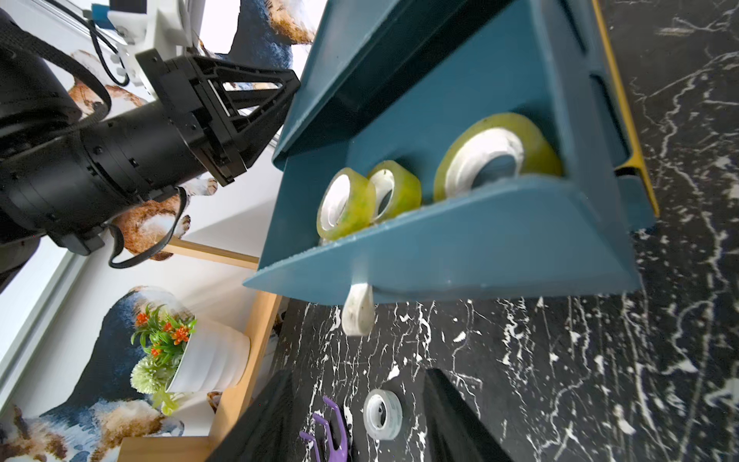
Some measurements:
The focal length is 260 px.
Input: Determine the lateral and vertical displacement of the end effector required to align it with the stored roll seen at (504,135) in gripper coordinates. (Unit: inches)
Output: right by 2.3 in / up by 2.9 in
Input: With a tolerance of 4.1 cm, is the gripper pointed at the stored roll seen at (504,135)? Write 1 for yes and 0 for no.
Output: 0
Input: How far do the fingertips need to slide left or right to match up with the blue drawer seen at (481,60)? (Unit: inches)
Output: right by 2.8 in
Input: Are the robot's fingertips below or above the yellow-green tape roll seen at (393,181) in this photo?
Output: below
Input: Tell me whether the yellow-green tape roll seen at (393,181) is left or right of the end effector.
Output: right
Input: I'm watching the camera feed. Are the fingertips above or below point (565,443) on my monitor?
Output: above
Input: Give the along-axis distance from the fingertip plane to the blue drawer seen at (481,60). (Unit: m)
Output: 0.118 m
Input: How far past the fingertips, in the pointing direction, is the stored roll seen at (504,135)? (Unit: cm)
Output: 5.0 cm
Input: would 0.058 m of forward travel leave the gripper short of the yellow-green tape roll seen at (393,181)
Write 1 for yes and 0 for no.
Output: 1
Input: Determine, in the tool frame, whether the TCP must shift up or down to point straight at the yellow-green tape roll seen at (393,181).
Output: up
